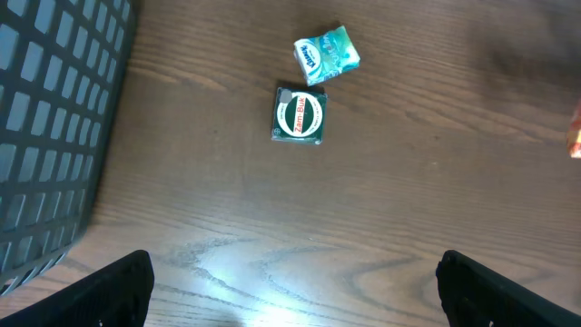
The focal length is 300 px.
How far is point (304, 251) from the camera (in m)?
0.375
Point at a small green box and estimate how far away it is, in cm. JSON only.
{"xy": [301, 104], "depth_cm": 36.3}
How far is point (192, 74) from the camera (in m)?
0.377
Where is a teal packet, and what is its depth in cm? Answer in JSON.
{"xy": [325, 54], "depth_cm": 35.8}
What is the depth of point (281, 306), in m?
0.368
